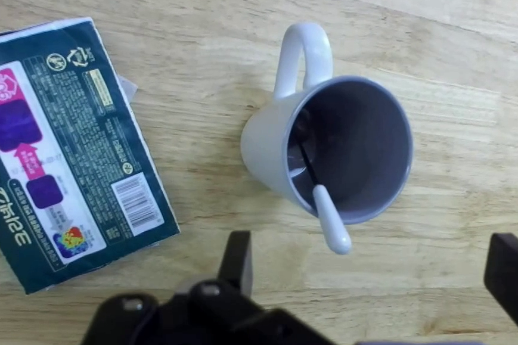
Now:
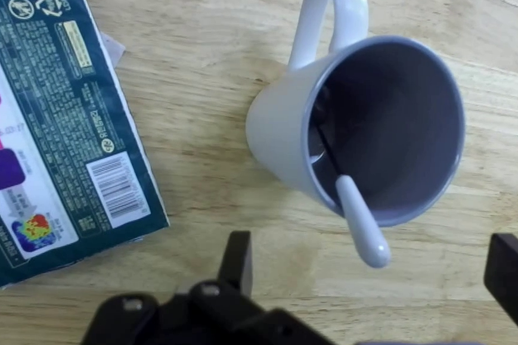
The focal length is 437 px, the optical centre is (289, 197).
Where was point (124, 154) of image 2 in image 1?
[141, 174]
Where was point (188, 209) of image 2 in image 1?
[195, 218]
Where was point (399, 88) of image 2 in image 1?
[362, 112]
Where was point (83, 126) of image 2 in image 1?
[107, 153]
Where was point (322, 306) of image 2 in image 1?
[314, 297]
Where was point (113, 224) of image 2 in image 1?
[134, 232]
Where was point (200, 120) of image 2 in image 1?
[202, 142]
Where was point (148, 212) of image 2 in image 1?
[162, 221]
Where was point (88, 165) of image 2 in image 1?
[112, 185]
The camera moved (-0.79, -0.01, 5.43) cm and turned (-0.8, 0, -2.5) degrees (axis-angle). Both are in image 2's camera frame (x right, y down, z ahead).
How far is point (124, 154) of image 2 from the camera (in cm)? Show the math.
Same point in image 1: (141, 174)
Lens distortion: small
With the camera's turn undone = (141, 174) rotated by (0.8, 0, 2.5) degrees = (142, 161)
Shift in x = 142 - 124 = 18 px
Pixels from centre = 142 - 289 = -147 px
Depth = (focal length × move right - pixels from centre × move ahead) / shift = (437 × (-0.79) - (-147) × 5.43) / 18 = (-345.23 - (-798.21)) / 18 = 452.98 / 18 = 25.2 cm
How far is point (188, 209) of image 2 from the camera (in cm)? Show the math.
Same point in image 1: (195, 218)
Lens distortion: small
With the camera's turn undone = (195, 218) rotated by (0.8, 0, 2.5) degrees = (194, 208)
Shift in x = 194 - 188 = 6 px, too small to triangulate
Estimated depth ≈ 29.9 cm
